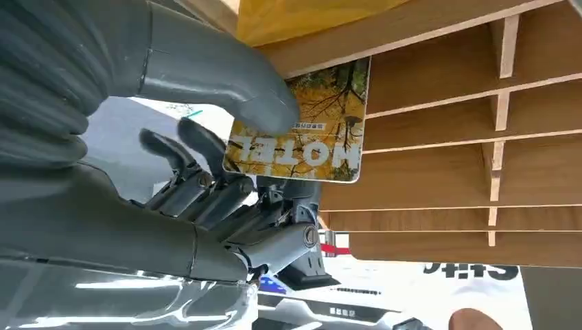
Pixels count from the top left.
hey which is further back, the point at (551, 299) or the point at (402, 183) the point at (551, 299)
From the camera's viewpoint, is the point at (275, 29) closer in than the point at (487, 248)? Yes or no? yes
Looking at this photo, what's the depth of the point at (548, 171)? approximately 15.3 cm
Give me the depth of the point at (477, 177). approximately 16.7 cm
